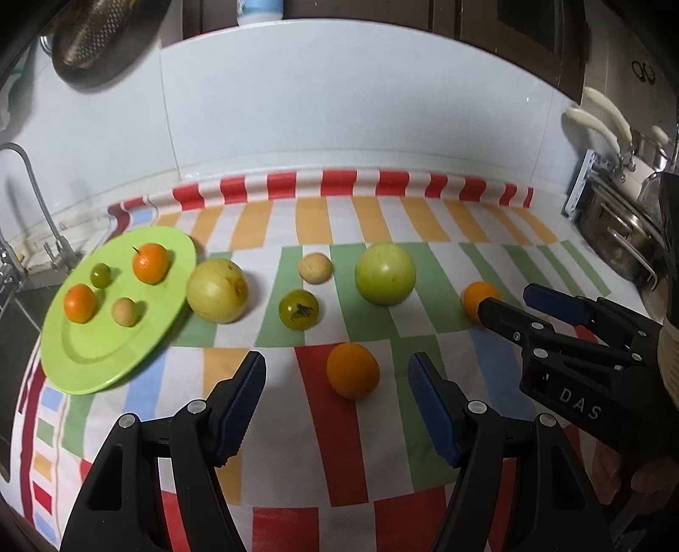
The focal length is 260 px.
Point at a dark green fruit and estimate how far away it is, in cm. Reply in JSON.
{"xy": [298, 309], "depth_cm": 17.9}
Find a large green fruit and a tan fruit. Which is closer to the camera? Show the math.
Large green fruit: at (385, 274), depth ≈ 18.9 cm
Tan fruit: at (315, 268), depth ≈ 21.4 cm
Depths: 18.9 < 21.4
Closer to the camera: large green fruit
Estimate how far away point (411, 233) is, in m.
0.288
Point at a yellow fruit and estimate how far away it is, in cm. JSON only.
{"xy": [217, 291], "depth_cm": 16.8}
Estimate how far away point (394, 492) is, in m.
0.113
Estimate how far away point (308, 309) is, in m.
0.181
